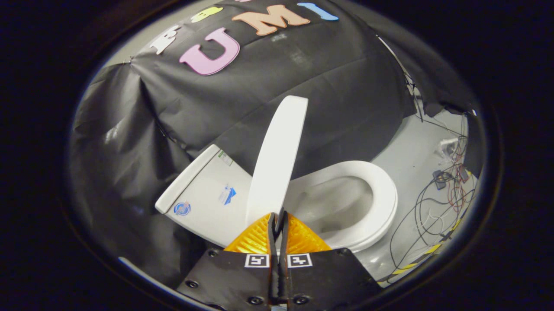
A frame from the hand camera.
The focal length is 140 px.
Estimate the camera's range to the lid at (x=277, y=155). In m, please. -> 0.13 m
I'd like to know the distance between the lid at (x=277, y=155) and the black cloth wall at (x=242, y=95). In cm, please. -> 50 cm
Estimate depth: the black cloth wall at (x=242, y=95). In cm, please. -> 50 cm
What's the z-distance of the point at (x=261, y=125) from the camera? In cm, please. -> 55 cm
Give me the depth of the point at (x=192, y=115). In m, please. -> 0.52 m
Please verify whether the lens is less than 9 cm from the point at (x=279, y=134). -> no
